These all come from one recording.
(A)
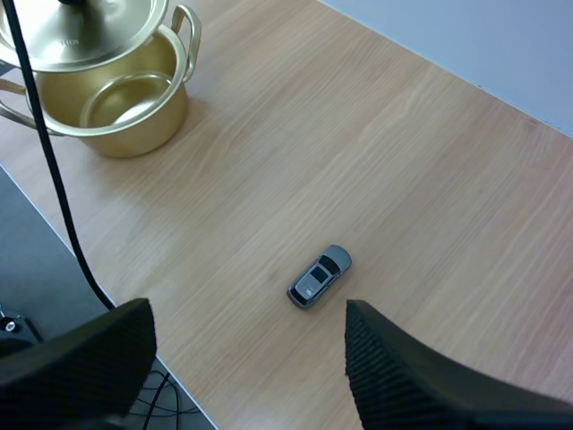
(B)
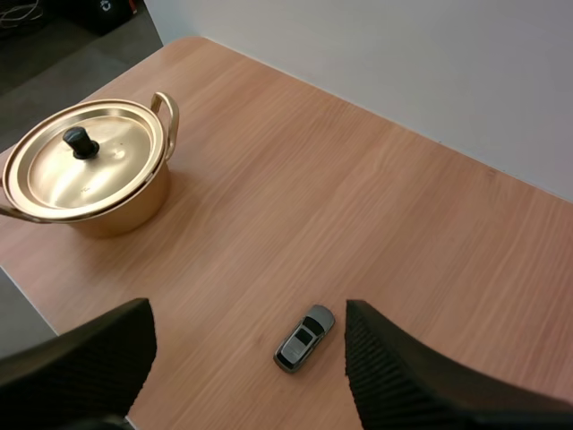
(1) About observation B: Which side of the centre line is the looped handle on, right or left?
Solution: left
